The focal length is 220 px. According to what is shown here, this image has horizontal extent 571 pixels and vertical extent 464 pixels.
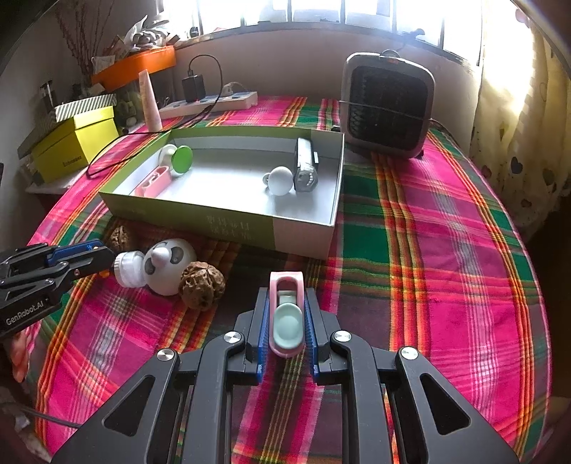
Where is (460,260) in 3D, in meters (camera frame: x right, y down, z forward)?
(0.155, 0.018, 0.146)

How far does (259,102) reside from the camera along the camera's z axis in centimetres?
43.3

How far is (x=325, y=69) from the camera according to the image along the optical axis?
0.441m

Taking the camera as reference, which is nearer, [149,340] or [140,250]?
[149,340]

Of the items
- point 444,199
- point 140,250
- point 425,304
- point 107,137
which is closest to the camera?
point 425,304

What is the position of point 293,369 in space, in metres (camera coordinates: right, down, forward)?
(0.006, 0.073, 0.108)

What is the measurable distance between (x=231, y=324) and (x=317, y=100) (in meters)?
0.508

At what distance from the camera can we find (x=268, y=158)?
24.3 cm

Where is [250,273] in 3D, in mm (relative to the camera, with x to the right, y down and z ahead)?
(-23, 23, 150)

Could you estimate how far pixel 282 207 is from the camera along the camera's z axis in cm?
19.0

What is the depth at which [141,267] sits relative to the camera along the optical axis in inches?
5.34

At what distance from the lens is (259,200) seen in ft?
0.648

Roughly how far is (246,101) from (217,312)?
42.4 centimetres

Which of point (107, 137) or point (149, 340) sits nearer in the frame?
point (149, 340)

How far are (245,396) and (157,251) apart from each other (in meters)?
0.108

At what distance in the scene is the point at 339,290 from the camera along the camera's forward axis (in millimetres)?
139

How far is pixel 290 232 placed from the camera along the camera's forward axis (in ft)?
0.460

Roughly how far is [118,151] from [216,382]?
0.485 meters

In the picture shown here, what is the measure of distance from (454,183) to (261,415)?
32.0 cm

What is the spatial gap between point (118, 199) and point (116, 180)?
0.051 meters

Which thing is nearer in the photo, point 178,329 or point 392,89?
point 178,329

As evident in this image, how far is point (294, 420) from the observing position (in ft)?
0.289

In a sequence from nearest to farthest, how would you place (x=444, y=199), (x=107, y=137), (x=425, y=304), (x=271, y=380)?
(x=271, y=380) → (x=425, y=304) → (x=444, y=199) → (x=107, y=137)
